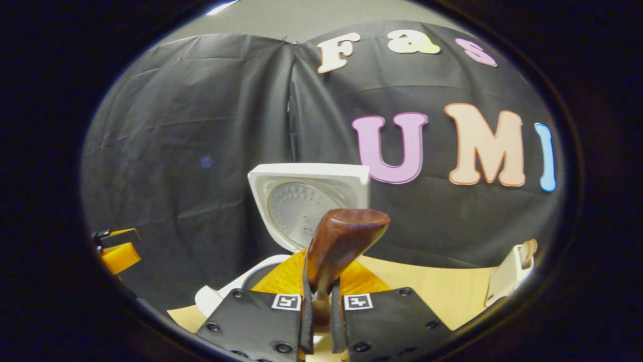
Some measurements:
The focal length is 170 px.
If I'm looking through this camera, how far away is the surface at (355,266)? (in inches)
4.2

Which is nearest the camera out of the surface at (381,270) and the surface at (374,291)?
surface at (374,291)

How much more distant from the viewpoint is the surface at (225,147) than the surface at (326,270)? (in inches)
22.3

